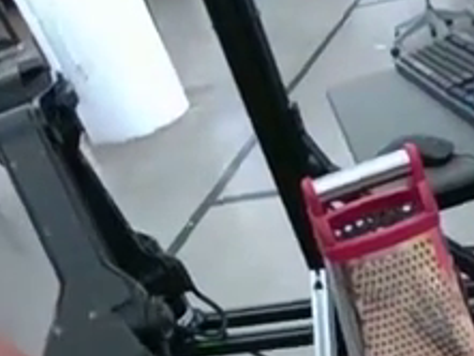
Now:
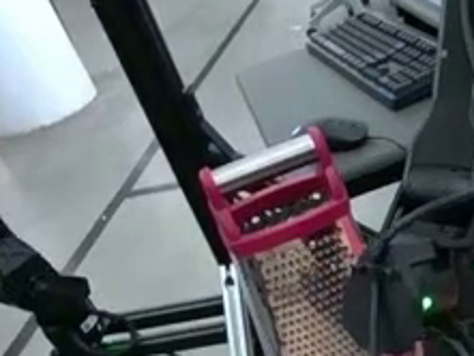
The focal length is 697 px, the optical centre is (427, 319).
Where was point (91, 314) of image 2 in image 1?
[187, 310]
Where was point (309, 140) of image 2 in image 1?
[404, 155]
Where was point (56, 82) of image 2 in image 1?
[154, 96]
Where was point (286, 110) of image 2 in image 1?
[374, 126]
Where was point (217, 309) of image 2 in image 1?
[305, 312]
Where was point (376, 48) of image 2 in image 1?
[463, 68]
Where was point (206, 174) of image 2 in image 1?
[308, 184]
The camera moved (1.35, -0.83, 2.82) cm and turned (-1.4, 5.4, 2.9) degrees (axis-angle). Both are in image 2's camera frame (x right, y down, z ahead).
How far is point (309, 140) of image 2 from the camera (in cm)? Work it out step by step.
In image 1: (404, 155)
Lens distortion: small
Without the rotation = (404, 155) rotated by (1.4, -5.4, -2.9) degrees = (329, 139)
Shift in x = 329 - 309 = 20 px
Pixels from centre = 329 - 427 = -98 px
Depth = (focal length · move right - pixels from centre · move ahead) / shift = (697 · 1.35 - (-98) · 2.82) / 20 = (940.95 - (-276.36)) / 20 = 1217.31 / 20 = 60.9 cm
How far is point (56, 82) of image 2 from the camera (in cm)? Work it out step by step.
In image 1: (154, 96)
Lens distortion: small
Without the rotation = (154, 96) rotated by (1.4, -5.4, -2.9) degrees = (60, 83)
Shift in x = 60 - 56 = 4 px, too small to triangulate
Estimated depth ≈ 421.0 cm
